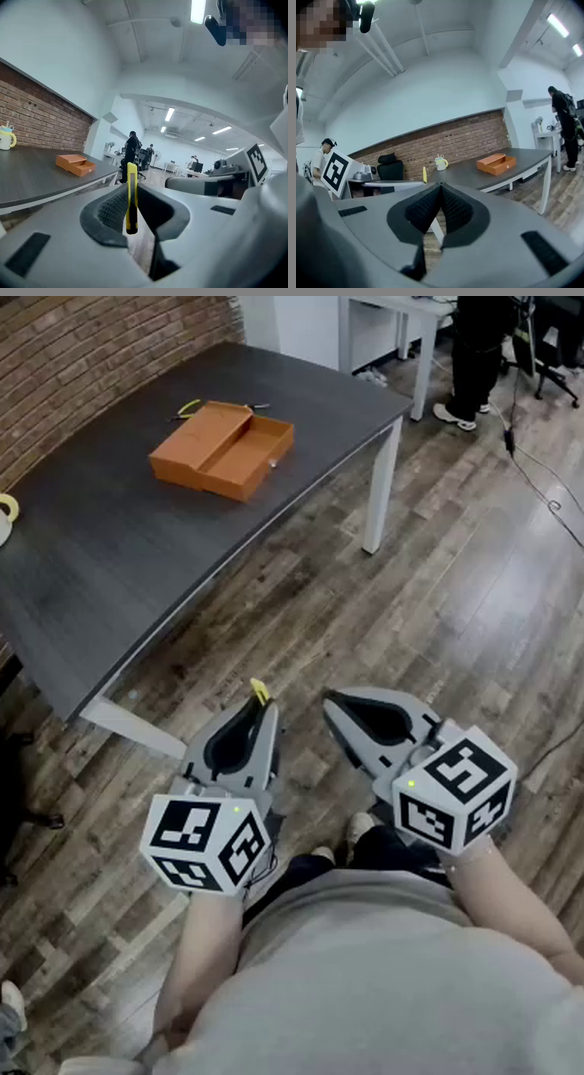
camera to the surface at (x=168, y=105) distance pls
(in feet)
It's 11.0 ft away.

What's farther from the viewpoint: the surface at (x=103, y=130) or the surface at (x=99, y=75)?
The surface at (x=103, y=130) is further.

Find the distance between the surface at (x=168, y=98) and the camera. (in feet)
It's about 5.0 ft away.

I want to know how far the surface at (x=116, y=78) is from the camera. (in feet)
Close to 5.4 ft.

How much farther from the viewer is the surface at (x=133, y=102) than the surface at (x=157, y=101), in feet?
I'd say 4.8 ft.

Next, the distance between the surface at (x=99, y=75) and the surface at (x=157, y=101). (in feet)
4.1 ft

